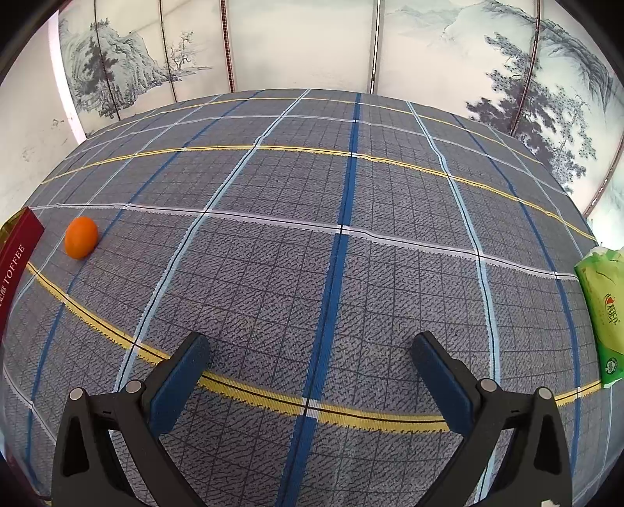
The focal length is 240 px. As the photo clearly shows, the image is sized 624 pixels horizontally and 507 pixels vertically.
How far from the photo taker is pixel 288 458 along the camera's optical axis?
0.265 ft

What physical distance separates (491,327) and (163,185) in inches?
11.75

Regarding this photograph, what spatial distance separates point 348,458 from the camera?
0.081 m

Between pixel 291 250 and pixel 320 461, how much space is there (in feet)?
0.391

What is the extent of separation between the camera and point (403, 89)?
56.7 cm

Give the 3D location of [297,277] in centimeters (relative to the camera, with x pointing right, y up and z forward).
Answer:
(-0.8, -0.6, 13.7)

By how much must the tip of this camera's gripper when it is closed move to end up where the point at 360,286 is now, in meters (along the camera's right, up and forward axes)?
(0.027, 0.026, 0.004)

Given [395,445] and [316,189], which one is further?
[316,189]

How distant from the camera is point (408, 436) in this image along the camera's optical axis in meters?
0.085

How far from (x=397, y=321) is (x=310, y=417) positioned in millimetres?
66

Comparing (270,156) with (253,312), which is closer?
(253,312)

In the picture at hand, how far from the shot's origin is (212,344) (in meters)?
0.113

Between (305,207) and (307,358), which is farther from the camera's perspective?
(305,207)

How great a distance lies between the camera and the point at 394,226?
0.162 metres

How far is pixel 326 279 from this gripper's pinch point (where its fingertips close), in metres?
0.031

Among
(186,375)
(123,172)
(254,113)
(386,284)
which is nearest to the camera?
(186,375)

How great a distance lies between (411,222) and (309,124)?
0.655 ft

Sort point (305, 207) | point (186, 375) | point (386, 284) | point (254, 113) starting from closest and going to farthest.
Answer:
point (186, 375) → point (386, 284) → point (305, 207) → point (254, 113)

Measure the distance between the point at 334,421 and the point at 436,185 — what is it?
0.692 ft

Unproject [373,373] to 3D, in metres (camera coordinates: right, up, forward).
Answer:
(0.030, -0.051, 0.105)

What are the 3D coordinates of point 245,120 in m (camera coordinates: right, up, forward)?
(-0.095, 0.211, 0.292)

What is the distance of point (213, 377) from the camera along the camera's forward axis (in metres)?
0.102

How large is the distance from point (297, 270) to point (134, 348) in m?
0.111

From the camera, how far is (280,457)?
0.266 ft

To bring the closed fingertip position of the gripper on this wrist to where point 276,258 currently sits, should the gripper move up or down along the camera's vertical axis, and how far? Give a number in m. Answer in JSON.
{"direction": "up", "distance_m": 0.042}

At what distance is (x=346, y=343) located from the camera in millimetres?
114

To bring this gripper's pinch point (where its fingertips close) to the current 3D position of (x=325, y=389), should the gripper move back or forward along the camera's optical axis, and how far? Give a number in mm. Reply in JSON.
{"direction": "back", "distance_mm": 29}
